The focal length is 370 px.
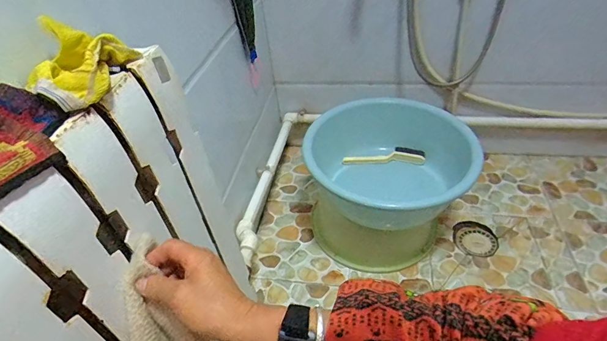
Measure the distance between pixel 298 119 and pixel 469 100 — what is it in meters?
0.572

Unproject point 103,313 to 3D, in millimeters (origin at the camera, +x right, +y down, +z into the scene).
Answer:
(-192, 137, 351)

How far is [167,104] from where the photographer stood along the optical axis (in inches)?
17.75

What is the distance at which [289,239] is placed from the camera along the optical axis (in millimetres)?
1097

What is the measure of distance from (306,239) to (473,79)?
796 millimetres

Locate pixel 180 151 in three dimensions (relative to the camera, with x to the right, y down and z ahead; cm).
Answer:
(-16.4, -2.5, 48.7)

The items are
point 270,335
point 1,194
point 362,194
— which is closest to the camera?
point 1,194

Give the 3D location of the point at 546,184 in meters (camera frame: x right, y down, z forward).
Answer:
(0.813, 0.048, 1.223)

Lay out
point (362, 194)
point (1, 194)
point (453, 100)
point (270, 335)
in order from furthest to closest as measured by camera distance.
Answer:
point (453, 100), point (362, 194), point (270, 335), point (1, 194)

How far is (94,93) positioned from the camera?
336 millimetres

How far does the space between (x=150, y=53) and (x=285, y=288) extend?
73.5 centimetres

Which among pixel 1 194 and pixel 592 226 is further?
pixel 592 226

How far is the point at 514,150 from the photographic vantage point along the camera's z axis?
1336 millimetres

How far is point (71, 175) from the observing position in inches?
12.43

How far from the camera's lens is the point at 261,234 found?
1.129 metres

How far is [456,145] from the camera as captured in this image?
102.8cm

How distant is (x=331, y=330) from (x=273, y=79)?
100.9 centimetres

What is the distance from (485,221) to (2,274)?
45.91 inches

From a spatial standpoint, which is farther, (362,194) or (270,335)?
(362,194)

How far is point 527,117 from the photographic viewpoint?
1249 mm

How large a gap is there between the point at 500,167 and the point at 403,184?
47.4cm

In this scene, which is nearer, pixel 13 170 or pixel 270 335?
pixel 13 170

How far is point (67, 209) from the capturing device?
312mm
